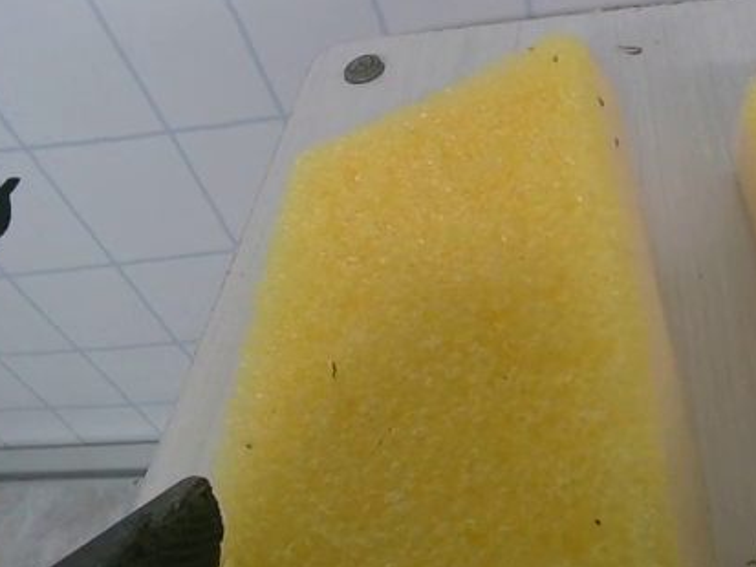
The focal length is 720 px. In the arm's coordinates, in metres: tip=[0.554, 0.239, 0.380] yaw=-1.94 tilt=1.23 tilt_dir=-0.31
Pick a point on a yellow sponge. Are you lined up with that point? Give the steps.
Yellow sponge: at (454, 417)
Spot straight below the gripper: (503, 535)
Gap right in the picture: about -0.007 m
Gap up in the picture: about 0.019 m
Picture right, in the arm's axes = (cos(yaw), sin(yaw)) = (cos(-1.94), sin(-1.94)) = (-0.361, -0.933)
Picture up, in the arm's axes = (-sin(yaw), cos(yaw)) = (0.933, -0.361)
Move = gap right * picture right + gap up * picture up = -0.007 * (-0.361, -0.933) + 0.019 * (0.933, -0.361) = (0.020, 0.000) m
New position = tip + move = (0.554, 0.239) + (0.020, 0.000) = (0.574, 0.239) m
Length of the move = sqrt(0.020^2 + 0.000^2) = 0.02000 m
Lined up (within 0.02 m)? 0.02000 >= 0.02, so no
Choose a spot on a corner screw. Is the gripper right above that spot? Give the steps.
Corner screw: at (365, 68)
Spot straight below the gripper: (503, 535)
Gap right in the picture: about -0.041 m
Gap up in the picture: about 0.146 m
Picture right, in the arm's axes = (cos(yaw), sin(yaw)) = (cos(-1.94), sin(-1.94)) = (-0.361, -0.933)
Picture up, in the arm's axes = (-sin(yaw), cos(yaw)) = (0.933, -0.361)
Move = gap right * picture right + gap up * picture up = -0.041 * (-0.361, -0.933) + 0.146 * (0.933, -0.361) = (0.151, -0.014) m
New position = tip + move = (0.554, 0.239) + (0.151, -0.014) = (0.705, 0.225) m
Length of the move = sqrt(0.151^2 + (-0.014)^2) = 0.152 m
Lined up (within 0.02 m)? 0.152 >= 0.02, so no
